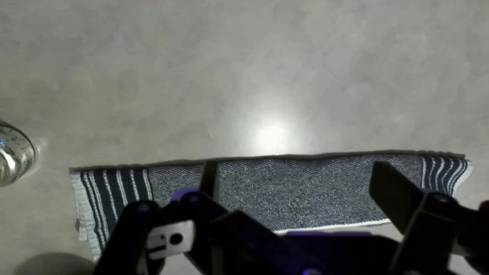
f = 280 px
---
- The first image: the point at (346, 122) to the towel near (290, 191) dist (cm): 14.7
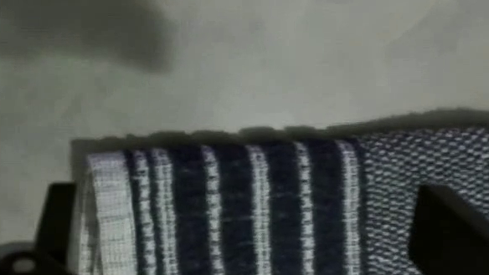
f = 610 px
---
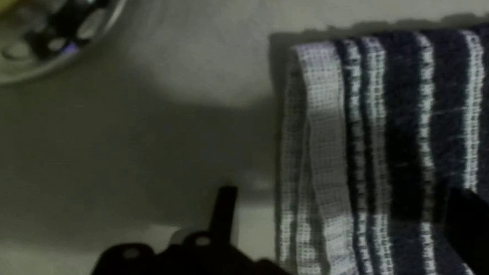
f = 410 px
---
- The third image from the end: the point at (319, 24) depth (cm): 39.8
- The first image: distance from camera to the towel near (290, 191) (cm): 47.1
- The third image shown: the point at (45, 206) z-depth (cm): 15.1
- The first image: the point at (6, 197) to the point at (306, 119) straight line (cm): 47.3
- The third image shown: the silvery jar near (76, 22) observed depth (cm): 9.9
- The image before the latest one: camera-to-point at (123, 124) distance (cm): 24.4
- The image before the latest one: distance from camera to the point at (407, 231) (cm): 27.2
